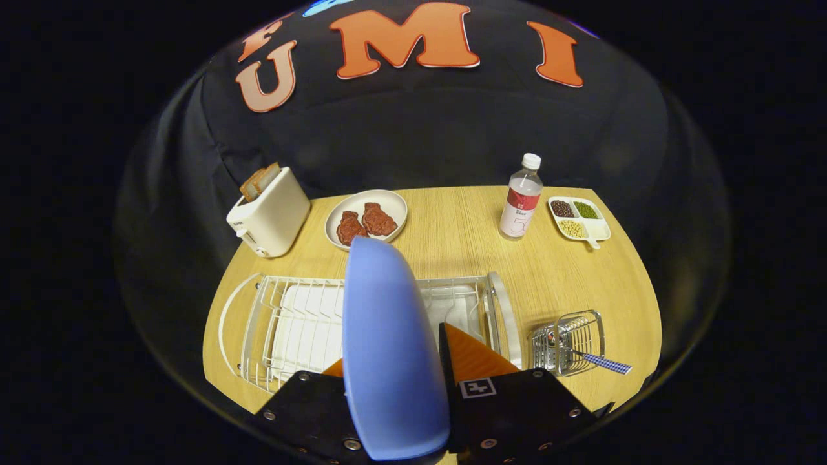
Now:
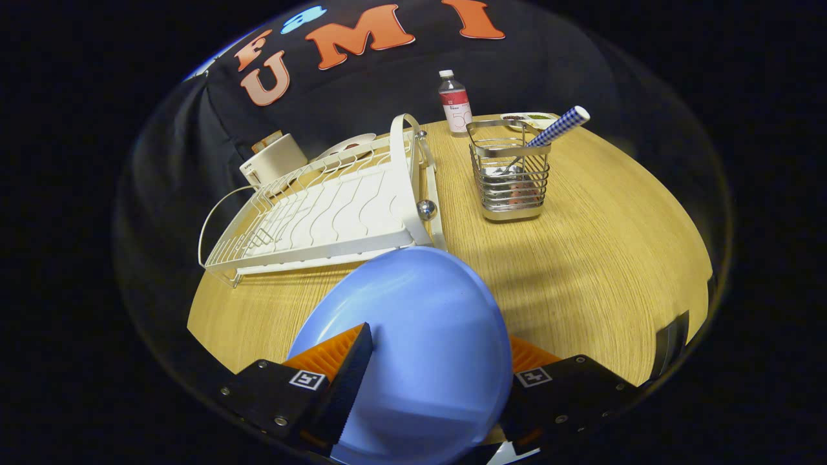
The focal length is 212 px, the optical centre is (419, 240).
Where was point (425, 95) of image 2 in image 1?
[467, 143]
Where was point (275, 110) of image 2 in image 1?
[273, 122]
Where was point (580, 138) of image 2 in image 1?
[616, 251]
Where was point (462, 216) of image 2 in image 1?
hidden
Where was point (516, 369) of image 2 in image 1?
on the gripper
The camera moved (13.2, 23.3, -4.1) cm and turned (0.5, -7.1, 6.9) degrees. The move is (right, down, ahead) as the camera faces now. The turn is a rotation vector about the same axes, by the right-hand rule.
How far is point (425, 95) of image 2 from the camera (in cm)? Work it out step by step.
Match in image 1: (467, 143)
Lens distortion: too large to triangulate
Estimated depth ≈ 51.3 cm
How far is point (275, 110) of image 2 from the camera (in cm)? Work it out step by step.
Match in image 1: (273, 122)
Lens distortion: too large to triangulate
Estimated depth ≈ 51.4 cm
